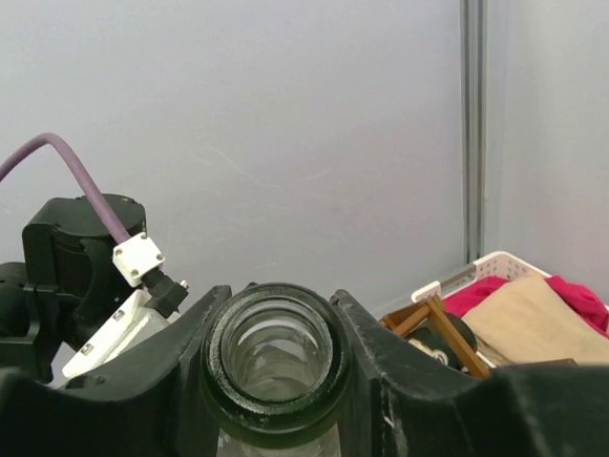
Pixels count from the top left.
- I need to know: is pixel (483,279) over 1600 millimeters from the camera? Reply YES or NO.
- NO.
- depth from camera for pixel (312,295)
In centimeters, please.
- 11.6 centimeters.
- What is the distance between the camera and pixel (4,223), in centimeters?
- 59.4 centimeters.
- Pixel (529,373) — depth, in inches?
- 1.3 inches.
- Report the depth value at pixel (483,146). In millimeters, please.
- 847 millimeters.
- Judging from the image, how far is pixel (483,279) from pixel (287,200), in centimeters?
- 37.6 centimeters.
